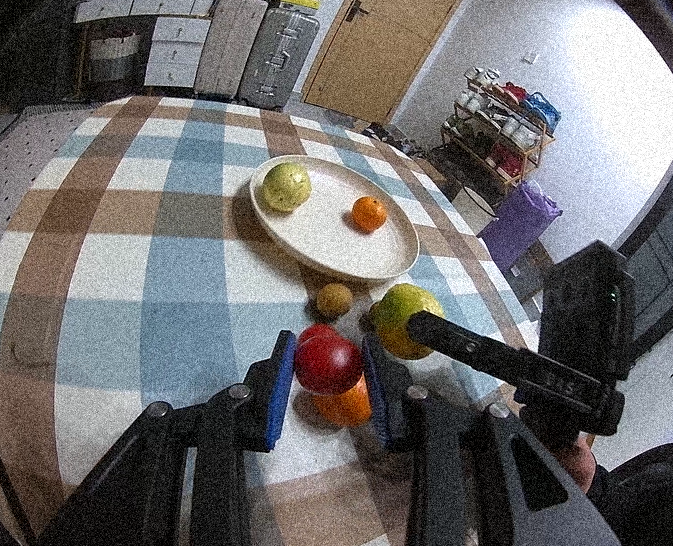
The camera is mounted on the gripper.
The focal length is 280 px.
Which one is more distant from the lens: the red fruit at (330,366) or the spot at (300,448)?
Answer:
the spot at (300,448)
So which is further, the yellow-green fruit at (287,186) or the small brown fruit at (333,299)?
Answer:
the yellow-green fruit
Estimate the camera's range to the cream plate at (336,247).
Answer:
approximately 278 millimeters
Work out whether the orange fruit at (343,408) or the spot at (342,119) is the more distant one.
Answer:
the spot at (342,119)
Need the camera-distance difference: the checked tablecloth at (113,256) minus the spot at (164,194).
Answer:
approximately -63 millimeters
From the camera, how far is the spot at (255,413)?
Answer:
approximately 72 millimeters
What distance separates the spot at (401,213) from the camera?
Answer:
approximately 344 millimeters
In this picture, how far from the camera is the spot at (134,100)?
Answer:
approximately 317 millimeters
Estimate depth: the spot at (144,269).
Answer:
approximately 172 millimeters
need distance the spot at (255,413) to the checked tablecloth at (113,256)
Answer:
approximately 185 millimeters
